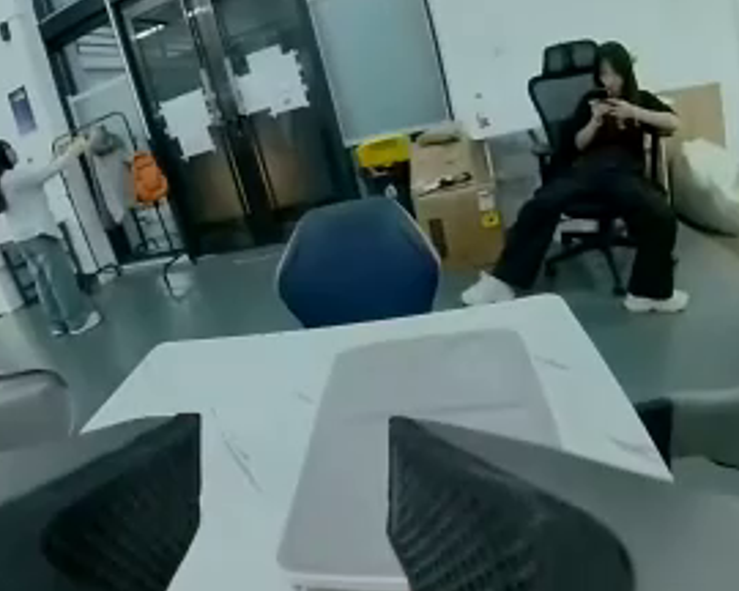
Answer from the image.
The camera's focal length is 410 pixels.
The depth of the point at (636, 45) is 235 centimetres.
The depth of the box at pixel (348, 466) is 32 centimetres.
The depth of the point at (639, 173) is 168 centimetres.
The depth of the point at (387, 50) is 276 centimetres.
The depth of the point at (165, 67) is 289 centimetres.
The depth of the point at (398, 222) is 110 centimetres.
